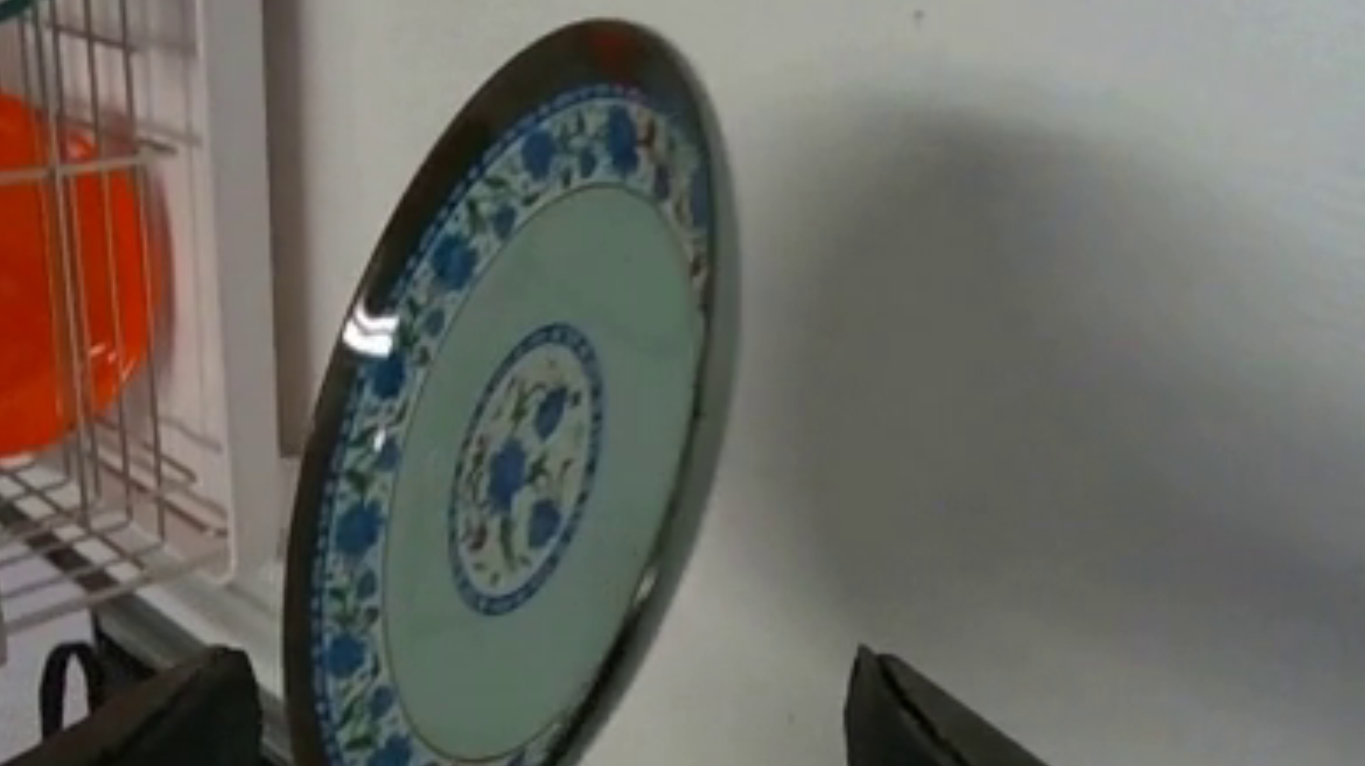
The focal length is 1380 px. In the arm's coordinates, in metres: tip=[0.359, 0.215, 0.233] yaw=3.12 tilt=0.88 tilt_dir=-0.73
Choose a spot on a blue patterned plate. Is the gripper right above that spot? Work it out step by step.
Blue patterned plate: at (495, 473)
Spot straight below the gripper: (1256, 345)
Offset right in the image ≈ -0.077 m
Offset up in the image ≈ -0.010 m
Image right, in the arm's axes = (cos(yaw), sin(yaw)) = (cos(3.12), sin(3.12)) = (-1.000, 0.022)
Image up, in the arm's axes = (-sin(yaw), cos(yaw)) = (-0.022, -1.000)
Move = offset right × image right + offset up × image up = -0.077 × (-1.000, 0.022) + (-0.010) × (-0.022, -1.000) = (0.077, 0.008) m
Target = tip + move = (0.359, 0.215) + (0.077, 0.008) = (0.436, 0.223) m
Length of the move = √(0.077² + 0.008²) = 0.077 m
Lined up (within 0.02 m)? 0.077 ≥ 0.02, so no
